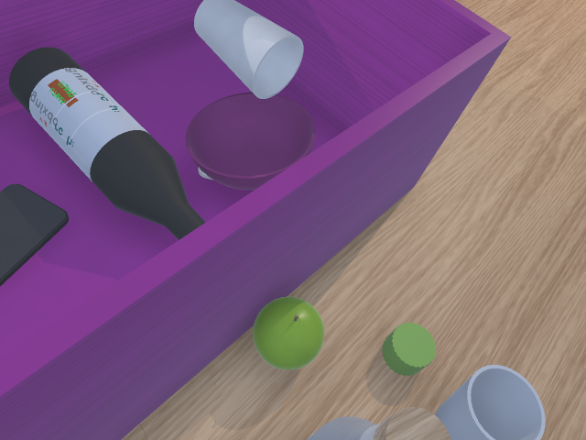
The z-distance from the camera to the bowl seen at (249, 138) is 22 inches.
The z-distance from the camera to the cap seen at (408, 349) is 17 inches.
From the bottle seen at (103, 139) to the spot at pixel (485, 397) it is 17 inches.
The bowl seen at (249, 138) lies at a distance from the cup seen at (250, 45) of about 5 inches.
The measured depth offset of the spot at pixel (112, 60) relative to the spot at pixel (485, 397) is 7 inches.
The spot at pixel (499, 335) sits 20 inches from the camera.
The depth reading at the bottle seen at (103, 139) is 18 inches.
